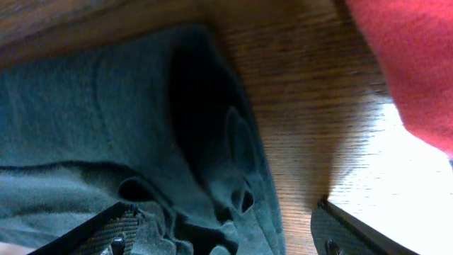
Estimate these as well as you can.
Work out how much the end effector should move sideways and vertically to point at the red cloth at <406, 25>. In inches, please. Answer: right: 1.4 in, up: 2.8 in
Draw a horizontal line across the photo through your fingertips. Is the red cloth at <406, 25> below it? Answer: no
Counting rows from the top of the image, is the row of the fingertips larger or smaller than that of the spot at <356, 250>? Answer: smaller
